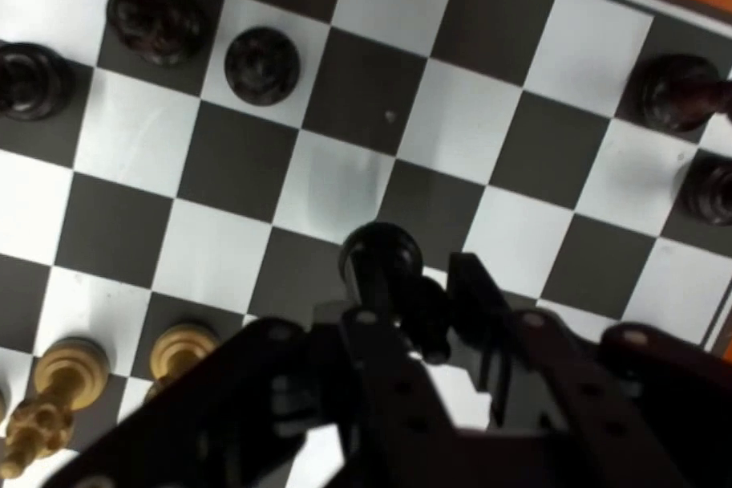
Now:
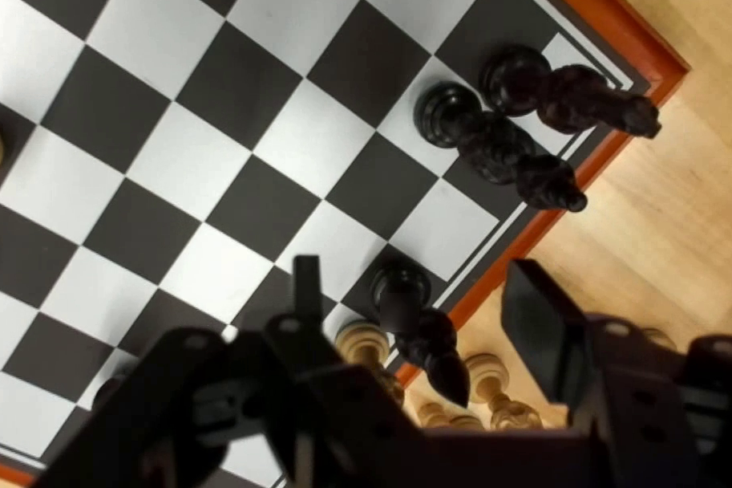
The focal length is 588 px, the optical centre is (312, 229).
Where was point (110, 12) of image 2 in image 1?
[287, 189]
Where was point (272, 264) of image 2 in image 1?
hidden
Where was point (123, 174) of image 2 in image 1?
hidden
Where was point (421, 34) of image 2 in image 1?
[595, 103]
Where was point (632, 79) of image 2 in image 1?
out of view
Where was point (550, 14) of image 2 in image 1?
[726, 35]
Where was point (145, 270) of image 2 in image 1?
hidden
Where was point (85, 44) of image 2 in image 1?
[272, 226]
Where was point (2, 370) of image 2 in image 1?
out of view
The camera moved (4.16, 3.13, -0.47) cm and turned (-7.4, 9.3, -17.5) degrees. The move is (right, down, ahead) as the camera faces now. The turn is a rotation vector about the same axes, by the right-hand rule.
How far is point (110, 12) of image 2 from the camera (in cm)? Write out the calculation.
In image 1: (287, 189)
Lens distortion: small
Corrected for the turn = (287, 189) rotated by (7.4, -9.3, 17.5) degrees = (216, 90)
Disparity in x = 216 − 110 = 106 px
Pixels from centre = 216 − 312 = -96 px
Depth = (focal length × move right − pixels from centre × move ahead) / disparity = (588 × 4.16 − (-96) × (-0.47)) / 106 = (2446.08 − 45.12) / 106 = 2400.96 / 106 = 22.7 cm
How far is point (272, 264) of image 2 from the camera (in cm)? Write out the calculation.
In image 1: hidden, so can't triangulate
Estimated depth ≈ 27.8 cm
